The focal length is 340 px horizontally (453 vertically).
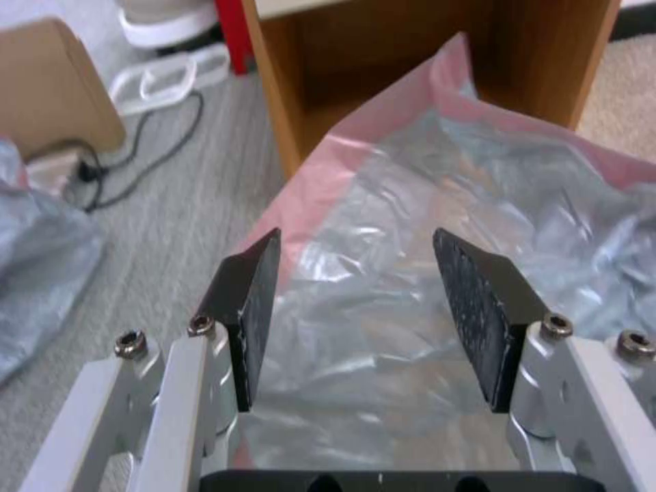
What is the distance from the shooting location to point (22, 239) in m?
0.50

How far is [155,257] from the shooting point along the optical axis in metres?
0.59

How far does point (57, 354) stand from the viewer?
0.52m

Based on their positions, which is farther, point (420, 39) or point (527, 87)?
point (420, 39)

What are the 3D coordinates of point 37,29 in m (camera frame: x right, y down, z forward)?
(-0.573, -0.320, 0.653)

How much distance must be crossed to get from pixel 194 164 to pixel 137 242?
175 millimetres

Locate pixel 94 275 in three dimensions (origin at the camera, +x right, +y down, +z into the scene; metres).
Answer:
(-0.418, 0.040, 0.592)

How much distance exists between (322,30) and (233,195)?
0.989 feet

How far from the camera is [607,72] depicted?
0.67 metres

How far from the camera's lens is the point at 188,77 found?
2.889ft

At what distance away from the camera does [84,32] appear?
49.52 inches

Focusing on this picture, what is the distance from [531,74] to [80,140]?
3.063ft

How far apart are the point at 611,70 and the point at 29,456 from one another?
43.26 inches

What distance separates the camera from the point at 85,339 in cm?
52.4

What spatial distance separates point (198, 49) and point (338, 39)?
0.52 m

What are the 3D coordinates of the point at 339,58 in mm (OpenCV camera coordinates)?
(23, -290, 687)

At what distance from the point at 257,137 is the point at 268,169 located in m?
0.10

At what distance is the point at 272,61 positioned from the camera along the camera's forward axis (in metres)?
0.40

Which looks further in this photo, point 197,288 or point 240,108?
point 240,108

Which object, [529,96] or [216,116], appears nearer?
[529,96]

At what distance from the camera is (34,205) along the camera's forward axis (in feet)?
1.67
